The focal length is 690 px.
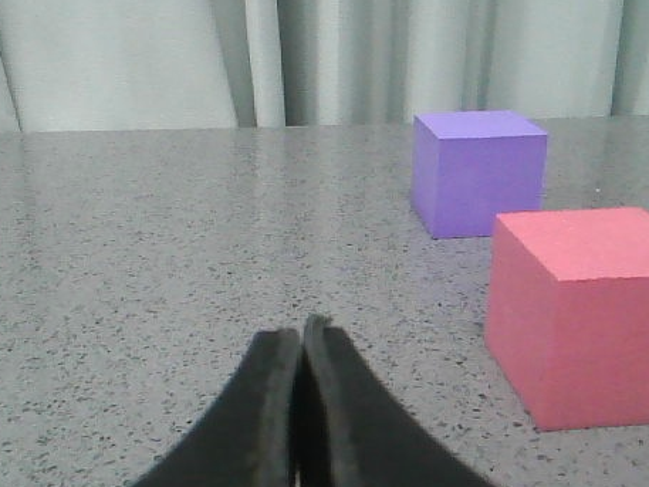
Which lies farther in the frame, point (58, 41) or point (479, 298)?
point (58, 41)

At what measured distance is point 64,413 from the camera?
0.842ft

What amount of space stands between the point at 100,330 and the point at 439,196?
195 millimetres

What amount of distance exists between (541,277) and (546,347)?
0.92 inches

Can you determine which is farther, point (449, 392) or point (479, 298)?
point (479, 298)

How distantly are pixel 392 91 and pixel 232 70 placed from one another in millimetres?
156

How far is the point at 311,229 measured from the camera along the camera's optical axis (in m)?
0.416

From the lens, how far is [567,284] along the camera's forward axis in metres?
0.227

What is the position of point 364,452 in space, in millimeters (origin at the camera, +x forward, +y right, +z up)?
(79, 4, -23)

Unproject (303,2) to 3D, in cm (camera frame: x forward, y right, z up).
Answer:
(62.7, -1.9, 22.0)

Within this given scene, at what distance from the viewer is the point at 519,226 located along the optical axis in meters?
0.267

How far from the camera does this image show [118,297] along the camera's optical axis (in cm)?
33.8

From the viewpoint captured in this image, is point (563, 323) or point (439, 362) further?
point (439, 362)

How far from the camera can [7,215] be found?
440mm

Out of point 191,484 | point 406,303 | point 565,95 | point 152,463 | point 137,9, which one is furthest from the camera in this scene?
point 565,95

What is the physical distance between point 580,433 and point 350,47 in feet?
1.521

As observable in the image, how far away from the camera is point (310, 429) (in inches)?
4.04

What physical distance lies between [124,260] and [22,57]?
329 mm

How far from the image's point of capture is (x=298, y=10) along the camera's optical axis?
63.0 cm

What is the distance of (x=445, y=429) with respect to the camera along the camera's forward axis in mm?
249

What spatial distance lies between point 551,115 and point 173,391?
20.51 inches

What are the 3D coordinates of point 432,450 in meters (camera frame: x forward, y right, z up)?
(0.080, 0.012, -0.023)

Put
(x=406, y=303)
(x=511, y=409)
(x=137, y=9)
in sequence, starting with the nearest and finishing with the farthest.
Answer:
(x=511, y=409) < (x=406, y=303) < (x=137, y=9)
